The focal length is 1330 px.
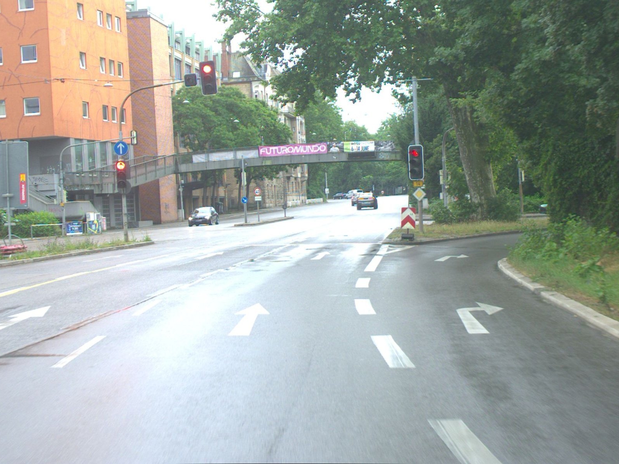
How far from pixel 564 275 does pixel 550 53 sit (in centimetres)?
662

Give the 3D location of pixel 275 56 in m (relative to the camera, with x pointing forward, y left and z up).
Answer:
(59.27, 1.53, 7.82)

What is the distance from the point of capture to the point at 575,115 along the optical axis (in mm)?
30165

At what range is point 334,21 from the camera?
55.6 metres

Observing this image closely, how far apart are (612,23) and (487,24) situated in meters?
4.95

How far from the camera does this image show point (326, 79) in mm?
58434

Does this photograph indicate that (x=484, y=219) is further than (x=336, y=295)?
Yes

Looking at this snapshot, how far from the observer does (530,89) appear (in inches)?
1190

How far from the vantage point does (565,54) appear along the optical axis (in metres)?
24.0

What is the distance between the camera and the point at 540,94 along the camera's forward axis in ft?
98.7

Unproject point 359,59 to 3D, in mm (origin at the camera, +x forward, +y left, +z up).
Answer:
(62349, -2381, 8054)

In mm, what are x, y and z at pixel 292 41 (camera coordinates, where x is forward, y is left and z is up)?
(57332, 732, 8177)

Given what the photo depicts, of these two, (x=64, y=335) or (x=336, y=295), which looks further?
(x=336, y=295)

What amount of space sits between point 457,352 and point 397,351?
0.67m

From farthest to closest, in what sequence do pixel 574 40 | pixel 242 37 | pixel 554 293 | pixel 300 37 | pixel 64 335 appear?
1. pixel 242 37
2. pixel 300 37
3. pixel 574 40
4. pixel 554 293
5. pixel 64 335

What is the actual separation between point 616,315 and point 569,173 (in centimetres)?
1953

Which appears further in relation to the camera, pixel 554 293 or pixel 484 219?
pixel 484 219

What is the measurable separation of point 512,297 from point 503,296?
0.15 metres

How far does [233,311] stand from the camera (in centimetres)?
1893

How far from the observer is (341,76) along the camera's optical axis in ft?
188

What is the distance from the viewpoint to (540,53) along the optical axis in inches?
1161

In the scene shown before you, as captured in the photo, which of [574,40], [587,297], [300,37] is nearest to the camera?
[587,297]

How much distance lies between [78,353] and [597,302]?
8.42 meters
